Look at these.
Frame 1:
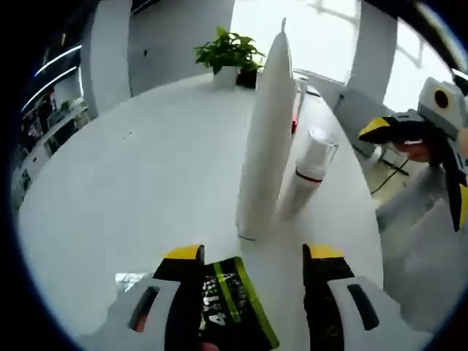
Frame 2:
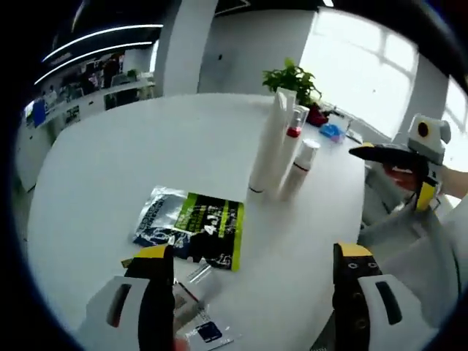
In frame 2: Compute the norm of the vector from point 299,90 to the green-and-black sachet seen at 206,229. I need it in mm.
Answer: 959 millimetres.
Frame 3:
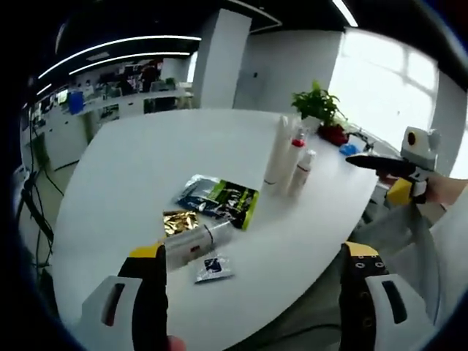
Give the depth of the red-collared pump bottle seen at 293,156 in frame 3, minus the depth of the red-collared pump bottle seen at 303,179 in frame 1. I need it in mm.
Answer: 197 millimetres.
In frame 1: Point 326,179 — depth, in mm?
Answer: 270 millimetres.
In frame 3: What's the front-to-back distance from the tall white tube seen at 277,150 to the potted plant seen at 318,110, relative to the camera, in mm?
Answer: 557 millimetres.
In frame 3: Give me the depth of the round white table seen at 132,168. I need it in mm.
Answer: 336 millimetres.
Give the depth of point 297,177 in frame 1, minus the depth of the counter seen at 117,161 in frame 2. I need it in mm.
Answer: -123 millimetres.
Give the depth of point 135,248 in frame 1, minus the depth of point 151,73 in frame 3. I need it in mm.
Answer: -2440 millimetres.
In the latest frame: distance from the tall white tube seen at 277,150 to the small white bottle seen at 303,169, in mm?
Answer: 75 millimetres.
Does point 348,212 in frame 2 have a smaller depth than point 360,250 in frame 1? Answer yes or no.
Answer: No.
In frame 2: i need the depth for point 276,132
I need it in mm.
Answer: 185 millimetres.
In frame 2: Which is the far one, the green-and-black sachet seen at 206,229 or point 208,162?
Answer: Point 208,162.
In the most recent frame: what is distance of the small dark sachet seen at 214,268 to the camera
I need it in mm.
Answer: 192 millimetres.
